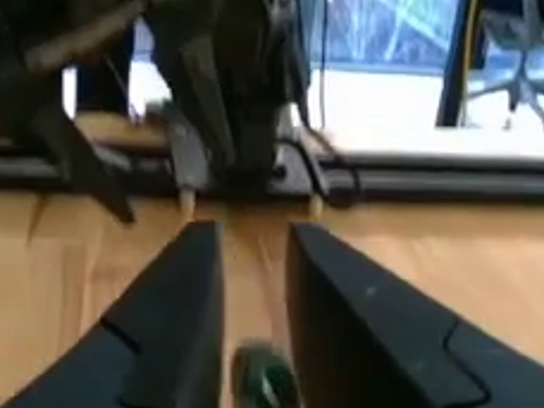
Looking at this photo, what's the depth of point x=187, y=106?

Depth: 35.3cm.

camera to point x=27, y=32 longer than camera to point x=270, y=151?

no

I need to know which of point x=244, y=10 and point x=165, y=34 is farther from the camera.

Point x=244, y=10 is further.

